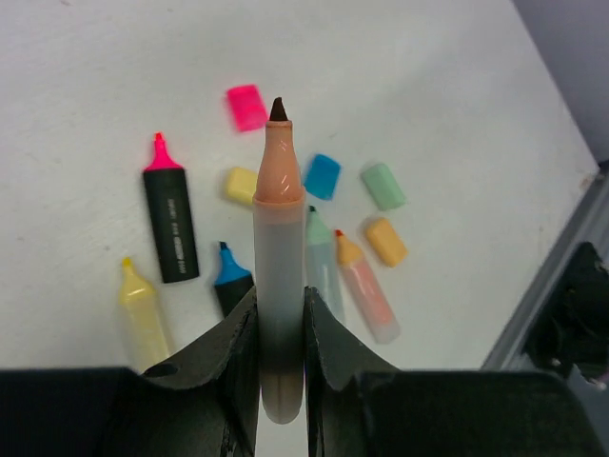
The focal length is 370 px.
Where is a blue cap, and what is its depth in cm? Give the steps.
Pixel: (324, 170)
Endpoints: (315, 196), (330, 157)
Size in pixels = sqrt((330 - 315)^2 + (196 - 157)^2) = 42 px
Actual size: about 3.4 cm
Distance from the camera = focal length * actual size / size in pixels = 370 * 3.4 / 42 = 30.0 cm
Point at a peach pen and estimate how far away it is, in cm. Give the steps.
Pixel: (280, 190)
Endpoints: (255, 260), (303, 260)
Size in pixels = 303 - 255 = 48 px
Actual size: about 1.4 cm
Distance from the camera = focal length * actual size / size in pixels = 370 * 1.4 / 48 = 10.8 cm
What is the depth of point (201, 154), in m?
0.266
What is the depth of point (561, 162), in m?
0.510
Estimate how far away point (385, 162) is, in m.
0.350
